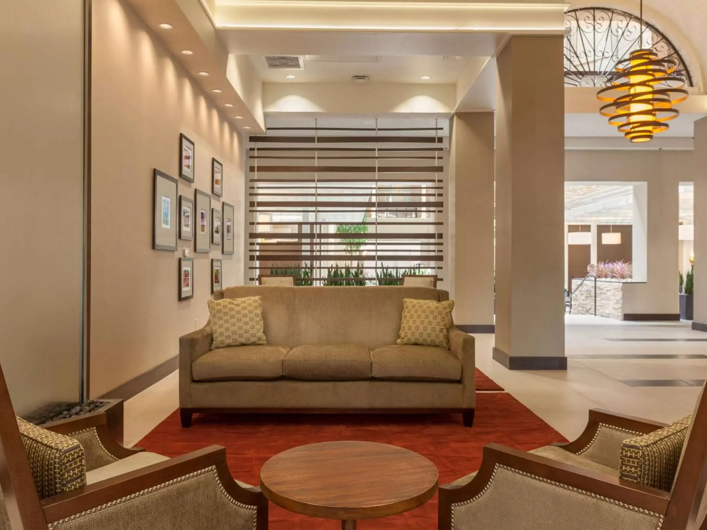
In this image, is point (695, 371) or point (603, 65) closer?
point (695, 371)

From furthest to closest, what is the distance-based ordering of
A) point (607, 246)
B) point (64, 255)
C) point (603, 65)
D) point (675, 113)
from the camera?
point (607, 246) → point (603, 65) → point (675, 113) → point (64, 255)

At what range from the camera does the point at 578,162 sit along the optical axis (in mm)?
9983

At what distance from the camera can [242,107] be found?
711cm

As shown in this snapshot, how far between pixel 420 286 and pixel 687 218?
14156mm

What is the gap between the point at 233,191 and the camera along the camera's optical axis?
8.07 m

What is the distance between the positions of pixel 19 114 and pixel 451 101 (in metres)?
6.54

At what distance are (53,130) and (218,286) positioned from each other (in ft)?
13.9

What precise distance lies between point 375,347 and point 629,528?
2772 millimetres

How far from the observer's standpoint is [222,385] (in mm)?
3463

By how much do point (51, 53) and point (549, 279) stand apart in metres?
4.48

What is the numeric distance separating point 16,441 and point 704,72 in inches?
379

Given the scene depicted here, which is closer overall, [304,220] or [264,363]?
[264,363]

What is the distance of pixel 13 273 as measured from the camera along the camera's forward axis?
256 cm

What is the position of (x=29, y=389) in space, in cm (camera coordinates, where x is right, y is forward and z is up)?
(-163, 268, -63)

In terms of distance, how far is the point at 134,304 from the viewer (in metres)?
4.32

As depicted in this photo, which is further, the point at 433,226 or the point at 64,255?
the point at 433,226

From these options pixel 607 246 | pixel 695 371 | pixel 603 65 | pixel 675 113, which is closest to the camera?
pixel 695 371

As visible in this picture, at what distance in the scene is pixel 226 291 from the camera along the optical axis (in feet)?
13.7

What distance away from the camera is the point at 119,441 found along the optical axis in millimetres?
2739

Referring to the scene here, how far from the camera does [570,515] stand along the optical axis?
52.9 inches

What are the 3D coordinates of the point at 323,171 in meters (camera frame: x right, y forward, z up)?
(-0.51, 8.92, 1.58)

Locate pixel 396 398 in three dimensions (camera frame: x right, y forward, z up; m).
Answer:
(0.28, 3.47, -0.88)
